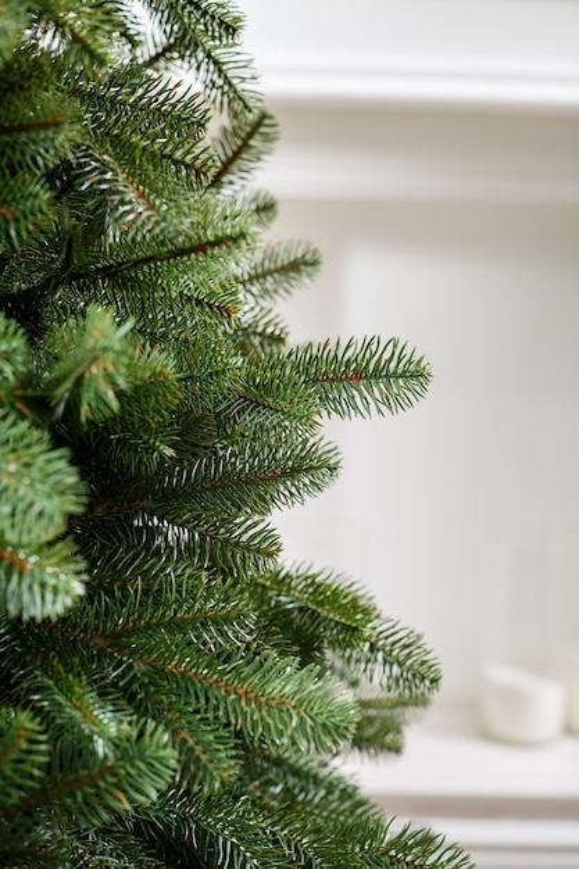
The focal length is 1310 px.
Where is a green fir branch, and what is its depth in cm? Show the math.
Position in the image: (363, 375)
Opposite edges: (289, 357), (428, 382)
Apparent size = sqrt((428 - 289)**2 + (382 - 357)**2) = 141 px
Actual size ~ 10.0 cm
Depth = focal length * actual size / apparent size = 1310 * 10.0 / 141 = 92.9 cm
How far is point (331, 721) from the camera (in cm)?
84.9
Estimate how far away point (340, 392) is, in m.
0.928
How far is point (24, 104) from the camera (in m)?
0.840
